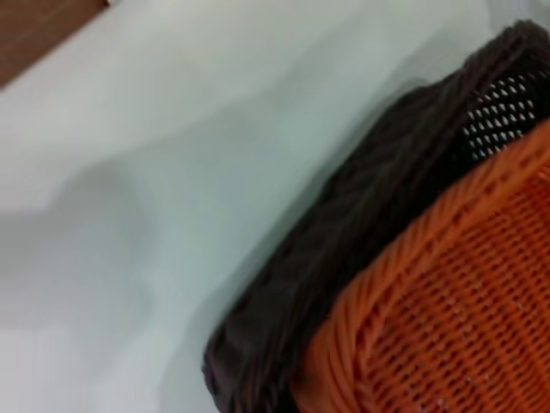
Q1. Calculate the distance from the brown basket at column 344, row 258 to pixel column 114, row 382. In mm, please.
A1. 131

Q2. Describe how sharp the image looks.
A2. Soft and somewhat blurry

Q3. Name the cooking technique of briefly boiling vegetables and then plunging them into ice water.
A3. Blanching

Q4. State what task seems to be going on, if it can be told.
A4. It's not clear, but the camera may be moving in to handle or reach into the woven baskets.

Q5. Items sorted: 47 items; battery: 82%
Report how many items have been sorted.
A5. 47 items have been sorted.

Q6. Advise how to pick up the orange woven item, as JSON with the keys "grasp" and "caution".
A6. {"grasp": "pinch the braided rim", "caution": "grip gently so the weave isn't bent"}

